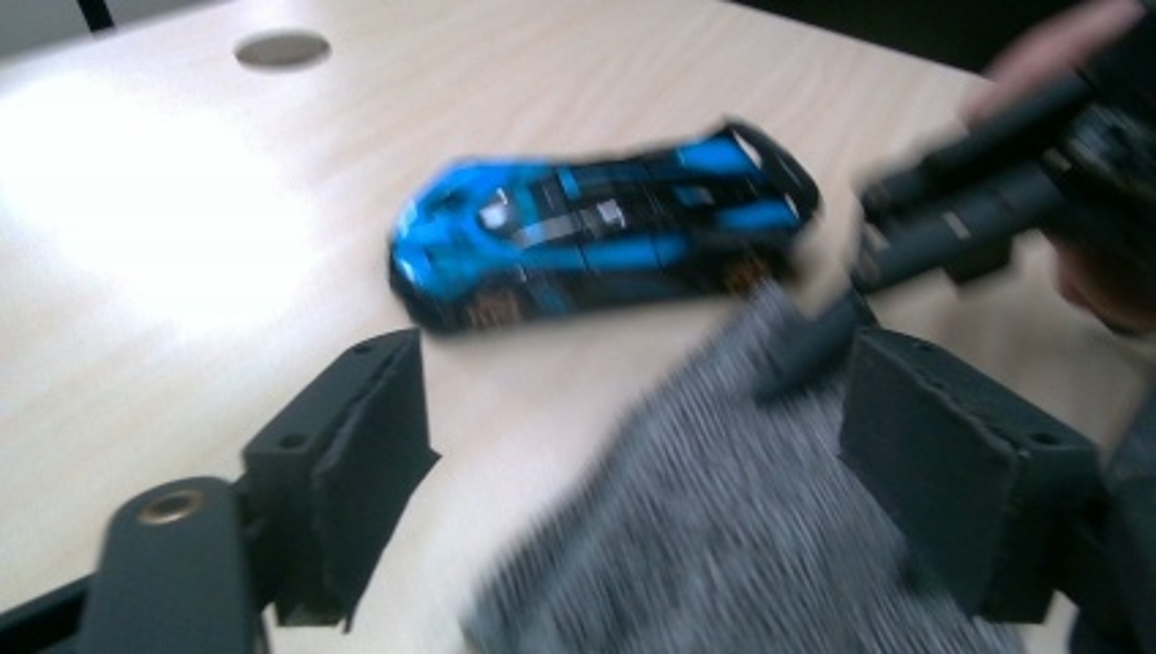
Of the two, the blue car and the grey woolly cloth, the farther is the blue car.
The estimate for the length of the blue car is 15.2 centimeters.
